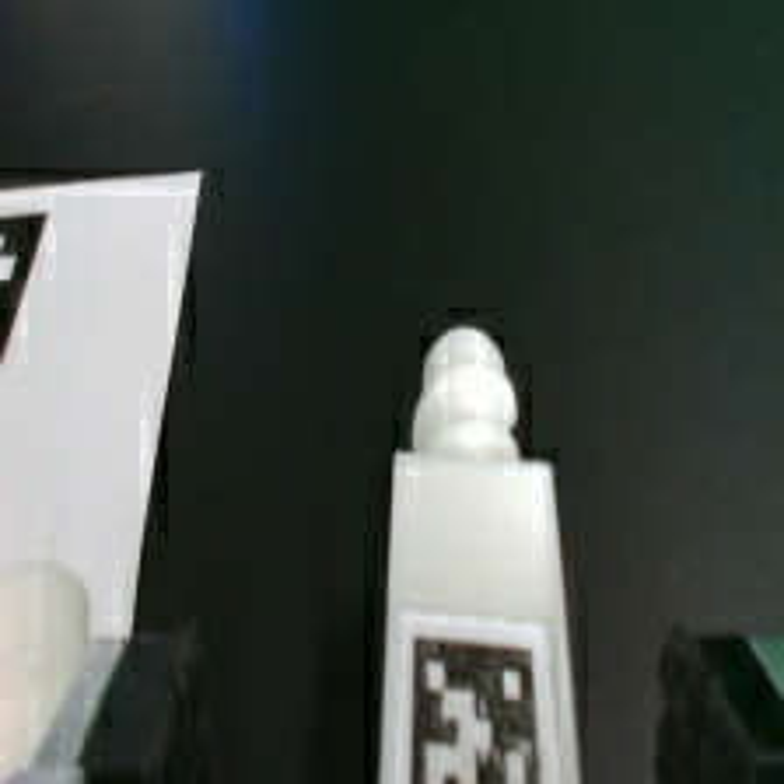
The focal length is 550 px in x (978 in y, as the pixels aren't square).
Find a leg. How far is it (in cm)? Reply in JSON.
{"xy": [474, 579], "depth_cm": 9.6}
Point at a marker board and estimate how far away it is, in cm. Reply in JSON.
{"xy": [89, 351], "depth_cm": 16.3}
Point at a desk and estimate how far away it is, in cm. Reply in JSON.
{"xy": [299, 421], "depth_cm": 15.2}
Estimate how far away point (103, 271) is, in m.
0.177
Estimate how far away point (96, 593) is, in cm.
13.2
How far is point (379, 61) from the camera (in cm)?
22.7
